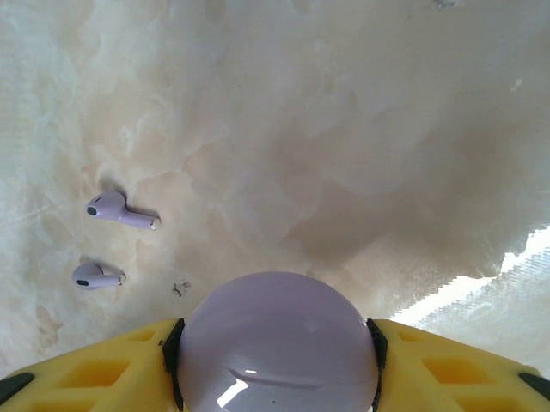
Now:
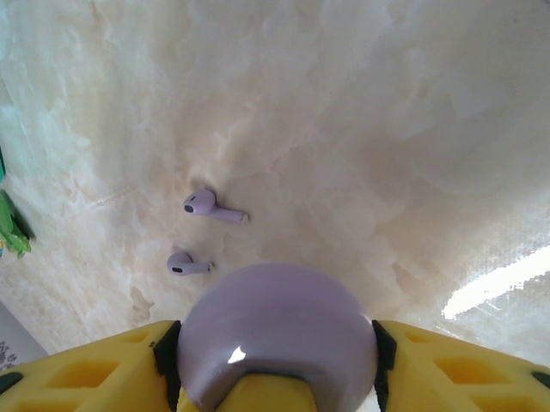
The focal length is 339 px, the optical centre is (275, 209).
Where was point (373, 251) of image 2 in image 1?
[287, 257]
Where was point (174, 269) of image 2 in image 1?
[79, 281]
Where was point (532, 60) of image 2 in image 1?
[425, 57]
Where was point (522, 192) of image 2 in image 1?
[425, 192]
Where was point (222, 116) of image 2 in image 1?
[130, 109]
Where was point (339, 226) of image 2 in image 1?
[252, 230]
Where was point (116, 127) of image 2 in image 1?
[16, 119]
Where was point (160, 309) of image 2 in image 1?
[70, 330]
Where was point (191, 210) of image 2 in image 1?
[94, 213]
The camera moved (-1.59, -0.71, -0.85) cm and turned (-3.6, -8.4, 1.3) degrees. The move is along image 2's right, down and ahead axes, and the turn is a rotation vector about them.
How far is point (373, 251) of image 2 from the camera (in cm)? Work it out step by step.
Same point in image 1: (287, 257)
Lens distortion: small
With the camera's turn undone = (287, 257) rotated by (3.6, 8.4, -1.3) degrees = (338, 235)
Parallax in x = 338 - 373 = -35 px
Pixels from centre = 338 - 275 = 63 px
Depth = (focal length · move right - pixels from centre · move ahead) / parallax = (339 · (-1.59) - 63 · (-0.85)) / (-35) = (-539.01 - (-53.55)) / (-35) = -485.46 / (-35) = 13.9 cm
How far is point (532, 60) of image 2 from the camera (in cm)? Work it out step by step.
Same point in image 1: (425, 57)
Lens distortion: small
With the camera's turn undone = (425, 57) rotated by (3.6, 8.4, -1.3) degrees = (491, 12)
Parallax in y = 12 - 60 = -48 px
Pixels from centre = 12 - 209 = -197 px
Depth = (focal length · move down - pixels from centre · move ahead) / parallax = (339 · (-0.71) - (-197) · (-0.85)) / (-48) = (-240.69 - 167.45) / (-48) = -408.14 / (-48) = 8.5 cm
